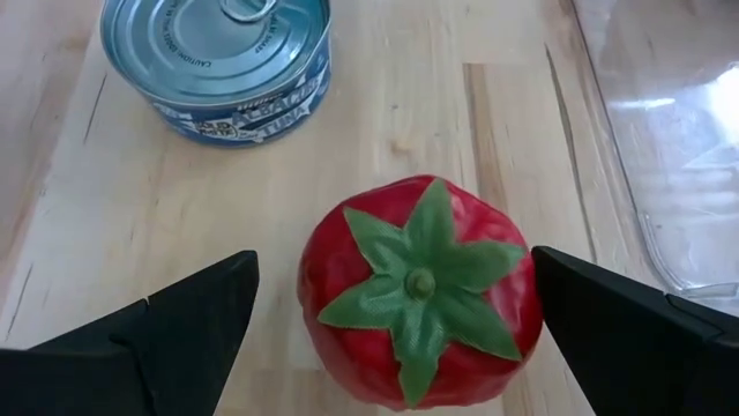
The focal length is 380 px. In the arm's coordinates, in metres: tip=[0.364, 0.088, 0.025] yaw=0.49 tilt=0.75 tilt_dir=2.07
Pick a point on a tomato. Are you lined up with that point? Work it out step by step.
Tomato: pixel (418, 292)
Where the gripper would land, going straight down: (404, 268)
Error right in the picture ≈ 0.001 m
Error up in the picture ≈ -0.011 m
Picture right, in the arm's axes = (cos(yaw), sin(yaw)) = (cos(0.49), sin(0.49)) = (0.882, 0.471)
Picture up, in the arm's axes = (-sin(yaw), cos(yaw)) = (-0.471, 0.882)
Move = error right × picture right + error up × picture up = 0.001 × (0.882, 0.471) + (-0.011) × (-0.471, 0.882) = (0.006, -0.009) m
Goal = tip + move = (0.364, 0.088) + (0.006, -0.009) = (0.370, 0.079) m
Length of the move = √(0.006² + (-0.009)²) = 0.011 m
Lined up (within 0.02 m)? 0.011 < 0.02, so yes
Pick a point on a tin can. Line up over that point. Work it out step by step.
Tin can: pixel (217, 64)
Where the gripper would land, going straight down: (404, 268)
Error right in the picture ≈ -0.066 m
Error up in the picture ≈ 0.077 m
Picture right, in the arm's axes = (cos(yaw), sin(yaw)) = (cos(0.49), sin(0.49)) = (0.882, 0.471)
Picture up, in the arm's axes = (-sin(yaw), cos(yaw)) = (-0.471, 0.882)
Move = error right × picture right + error up × picture up = -0.066 × (0.882, 0.471) + 0.077 × (-0.471, 0.882) = (-0.094, 0.037) m
Goal = tip + move = (0.364, 0.088) + (-0.094, 0.037) = (0.270, 0.125) m
Length of the move = √((-0.094)² + 0.037²) = 0.101 m
Lined up to begin with (within 0.02 m)? 0.101 ≥ 0.02, so no
